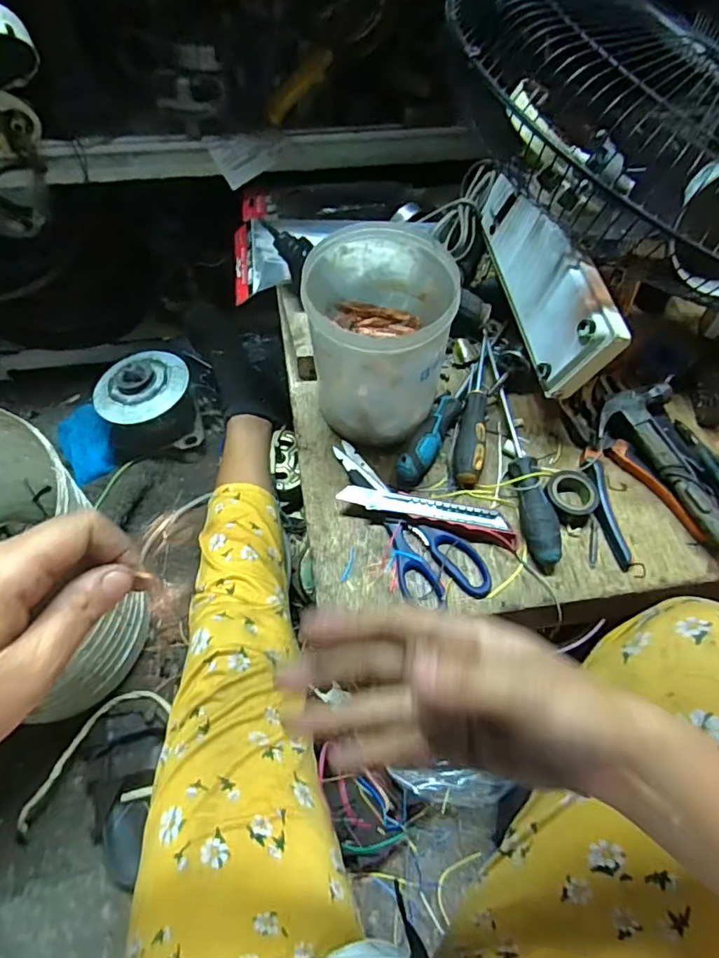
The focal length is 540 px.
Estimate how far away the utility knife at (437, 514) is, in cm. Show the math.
Edges: (335, 495), (514, 533)
Real size parallel to the image plane ≈ 18.3 cm
Size in the image = √((514 - 335)² + (533 - 495)²) = 183 px
Depth = focal length · real size / size in the image = 540 · 18.3 / 183 = 54.0 cm
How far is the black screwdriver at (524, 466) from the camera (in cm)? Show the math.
Edges: (487, 342), (546, 574)
Real size parallel to the image plane ≈ 25.7 cm
Size in the image = √((546 - 487)² + (574 - 342)²) = 239 px
Depth = focal length · real size / size in the image = 540 · 25.7 / 239 = 58.1 cm
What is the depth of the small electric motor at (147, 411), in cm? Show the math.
Edges: (132, 354), (156, 454)
Real size parallel to the image plane ≈ 17.1 cm
Size in the image = √((156 - 132)² + (454 - 354)²) = 103 px
Depth = focal length · real size / size in the image = 540 · 17.1 / 103 = 89.7 cm
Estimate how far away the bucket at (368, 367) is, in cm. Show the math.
Edges: (380, 222), (380, 447)
Real size parallel to the image plane ≈ 22.3 cm
Size in the image = 447 - 222 = 225 px
Depth = focal length · real size / size in the image = 540 · 22.3 / 225 = 53.5 cm
